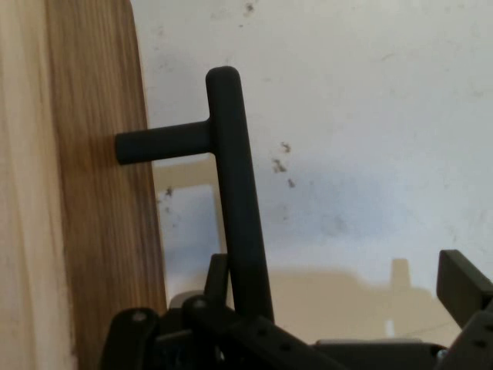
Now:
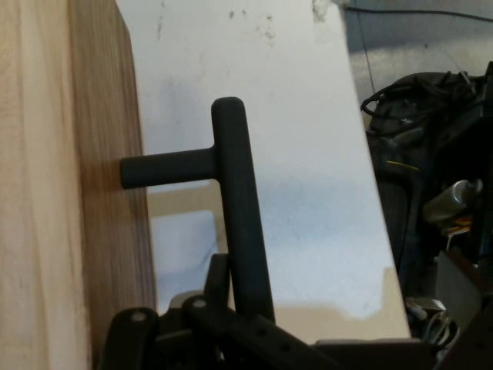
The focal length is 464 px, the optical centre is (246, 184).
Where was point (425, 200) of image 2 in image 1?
out of view
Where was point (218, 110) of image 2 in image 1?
moved
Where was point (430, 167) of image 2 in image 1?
out of view
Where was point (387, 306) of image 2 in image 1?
out of view
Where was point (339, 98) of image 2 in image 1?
out of view
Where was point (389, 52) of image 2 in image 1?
out of view
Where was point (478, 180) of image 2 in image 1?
out of view
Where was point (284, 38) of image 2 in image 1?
out of view
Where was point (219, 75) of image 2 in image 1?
out of view
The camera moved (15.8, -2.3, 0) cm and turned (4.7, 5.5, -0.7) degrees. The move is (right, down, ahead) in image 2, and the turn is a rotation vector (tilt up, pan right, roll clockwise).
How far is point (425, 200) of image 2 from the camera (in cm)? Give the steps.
In image 1: out of view, so can't triangulate
Depth by eye ≈ 66.7 cm
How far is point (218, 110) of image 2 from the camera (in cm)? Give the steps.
In image 1: it moved, so can't triangulate
Depth by eye ≈ 18.1 cm
